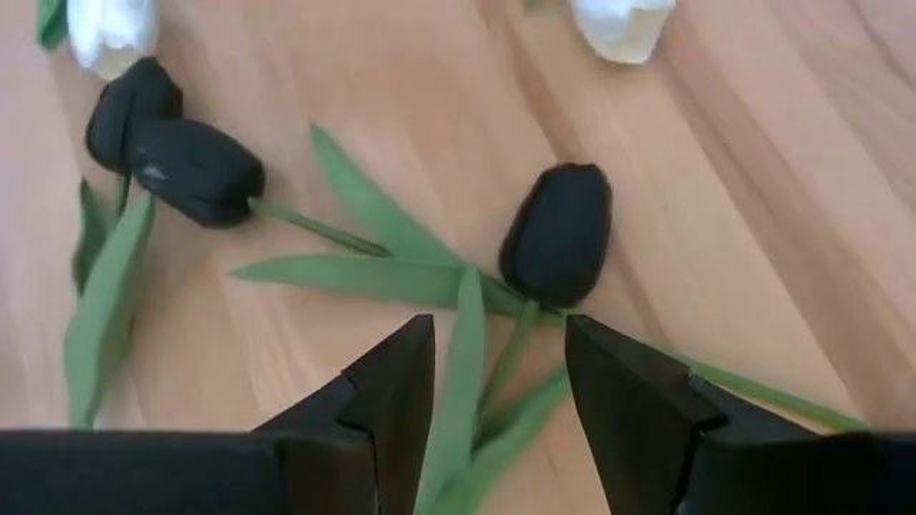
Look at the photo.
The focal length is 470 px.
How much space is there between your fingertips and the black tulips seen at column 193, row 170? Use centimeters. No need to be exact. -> 12
